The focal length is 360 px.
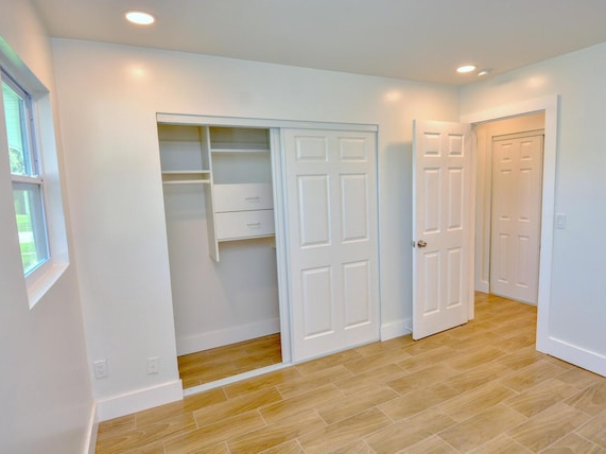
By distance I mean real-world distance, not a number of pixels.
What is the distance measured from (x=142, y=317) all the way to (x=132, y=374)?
0.39 m

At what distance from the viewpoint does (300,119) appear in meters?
2.83

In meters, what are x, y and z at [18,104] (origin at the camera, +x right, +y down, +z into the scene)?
(-1.35, -0.58, 1.77)

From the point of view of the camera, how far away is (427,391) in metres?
2.52

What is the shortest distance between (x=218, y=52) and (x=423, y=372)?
2780 millimetres

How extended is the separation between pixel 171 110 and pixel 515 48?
2.42 meters

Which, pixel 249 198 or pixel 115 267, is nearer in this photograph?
pixel 115 267

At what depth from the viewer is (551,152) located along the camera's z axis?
2.78 metres

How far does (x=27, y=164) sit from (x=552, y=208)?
350 centimetres

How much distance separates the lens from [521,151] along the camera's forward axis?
4095 millimetres

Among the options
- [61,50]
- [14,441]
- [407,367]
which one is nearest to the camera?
[14,441]

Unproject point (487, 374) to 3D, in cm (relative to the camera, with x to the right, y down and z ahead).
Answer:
(140, 112, 269)

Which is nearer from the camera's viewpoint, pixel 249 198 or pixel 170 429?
pixel 170 429

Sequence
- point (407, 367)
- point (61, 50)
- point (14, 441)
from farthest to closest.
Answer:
point (407, 367) → point (61, 50) → point (14, 441)

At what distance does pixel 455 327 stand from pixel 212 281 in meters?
2.42

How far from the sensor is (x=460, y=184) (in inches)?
133

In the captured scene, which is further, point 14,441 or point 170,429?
point 170,429

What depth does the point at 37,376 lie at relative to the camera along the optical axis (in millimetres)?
1330

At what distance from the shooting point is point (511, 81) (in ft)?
10.0

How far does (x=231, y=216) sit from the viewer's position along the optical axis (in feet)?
10.1

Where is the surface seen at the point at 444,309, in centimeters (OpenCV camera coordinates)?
(137, 80, 346)

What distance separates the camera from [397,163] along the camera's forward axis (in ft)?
10.8

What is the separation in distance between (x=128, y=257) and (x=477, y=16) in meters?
2.55
